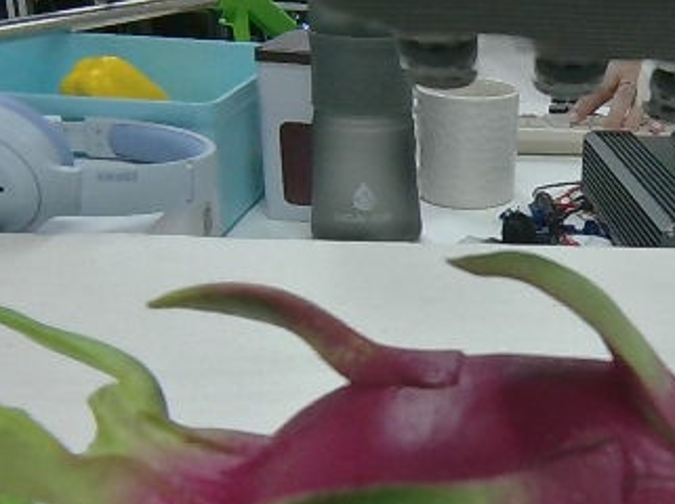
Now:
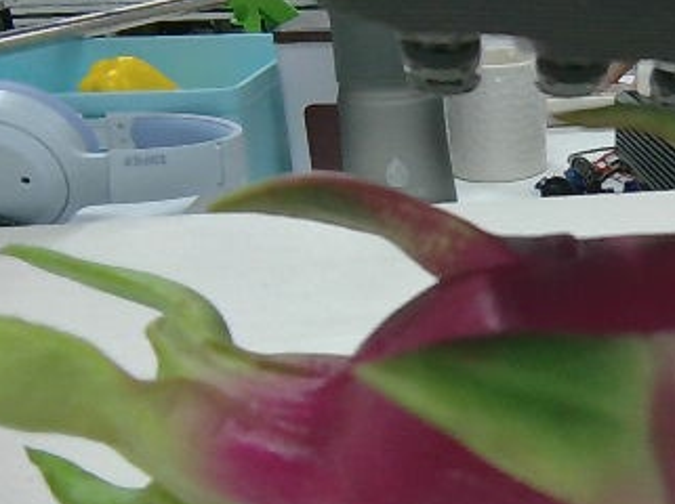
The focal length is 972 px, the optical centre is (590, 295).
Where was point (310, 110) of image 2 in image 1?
[285, 127]
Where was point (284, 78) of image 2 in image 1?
[263, 95]
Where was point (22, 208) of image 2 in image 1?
out of view
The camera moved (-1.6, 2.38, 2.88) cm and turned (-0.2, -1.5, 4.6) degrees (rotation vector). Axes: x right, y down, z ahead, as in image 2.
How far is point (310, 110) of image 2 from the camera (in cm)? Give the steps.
Same point in image 1: (285, 127)
Lens distortion: small
With the camera's turn undone = (285, 127) rotated by (0.2, 1.5, -4.6) degrees = (300, 149)
Parallax in y = 149 - 110 = 39 px
Pixels from centre = 149 - 295 = -146 px
Depth = (focal length · move down - pixels from centre · move ahead) / parallax = (972 · 2.38 - (-146) · 2.88) / 39 = (2313.36 - (-420.48)) / 39 = 2733.84 / 39 = 70.1 cm
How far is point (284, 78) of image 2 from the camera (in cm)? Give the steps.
Same point in image 1: (263, 95)
Lens distortion: small
With the camera's turn undone = (263, 95) rotated by (0.2, 1.5, -4.6) degrees = (276, 119)
Parallax in y = 119 - 78 = 41 px
Pixels from centre = 119 - 295 = -176 px
Depth = (focal length · move down - pixels from centre · move ahead) / parallax = (972 · 2.38 - (-176) · 2.88) / 41 = (2313.36 - (-506.88)) / 41 = 2820.24 / 41 = 68.8 cm
